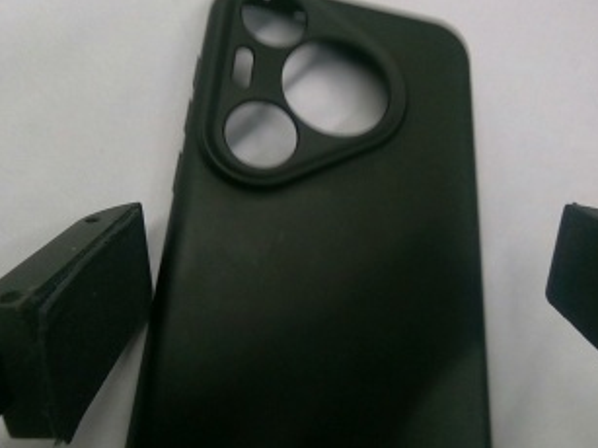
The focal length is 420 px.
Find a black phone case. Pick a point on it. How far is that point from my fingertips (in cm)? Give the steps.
Where the fingertips would meet: at (340, 242), depth ≈ 11.4 cm
Black phone case: at (316, 341), depth ≈ 9.6 cm
Ahead = object depth − fingertip depth = 9.6 − 11.4 = -1.8 cm
Right of the fingertips ≈ -0.7 cm
Down from the fingertips ≈ 2.1 cm
Straight-line distance = √(ahead² + right² + down²) = √((-1.8)² + (-0.7)² + 2.1²) = 2.9 cm
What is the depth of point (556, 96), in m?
0.144
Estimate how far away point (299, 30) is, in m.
0.125
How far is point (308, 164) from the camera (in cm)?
10.6
